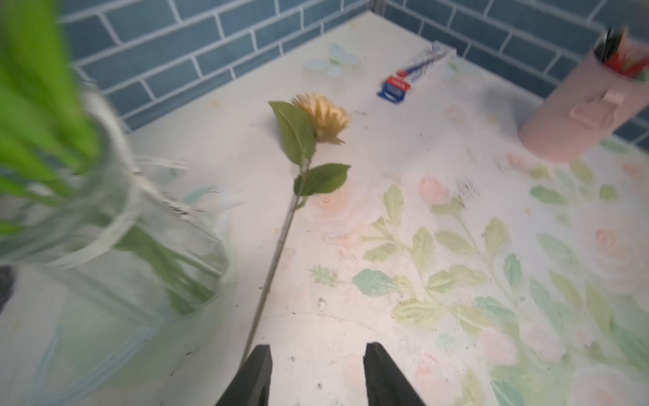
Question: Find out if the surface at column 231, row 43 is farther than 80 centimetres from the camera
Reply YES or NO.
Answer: NO

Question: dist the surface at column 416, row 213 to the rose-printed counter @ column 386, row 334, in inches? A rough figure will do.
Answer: approximately 6 inches

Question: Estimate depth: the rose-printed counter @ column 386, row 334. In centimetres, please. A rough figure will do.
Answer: approximately 25 centimetres

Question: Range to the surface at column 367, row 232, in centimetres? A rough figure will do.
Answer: approximately 30 centimetres

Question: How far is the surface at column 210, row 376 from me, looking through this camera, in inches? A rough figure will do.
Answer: approximately 9 inches

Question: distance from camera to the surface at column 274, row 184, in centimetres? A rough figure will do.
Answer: approximately 33 centimetres

